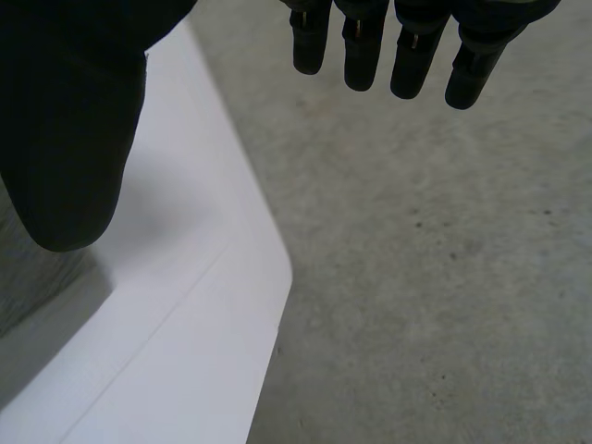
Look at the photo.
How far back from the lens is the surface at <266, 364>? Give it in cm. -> 36.8
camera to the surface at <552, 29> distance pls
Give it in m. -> 0.456
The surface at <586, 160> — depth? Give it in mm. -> 495
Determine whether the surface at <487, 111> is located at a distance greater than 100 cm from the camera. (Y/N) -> N.
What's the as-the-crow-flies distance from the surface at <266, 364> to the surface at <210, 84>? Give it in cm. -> 38.0
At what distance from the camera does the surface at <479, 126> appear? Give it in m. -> 0.501
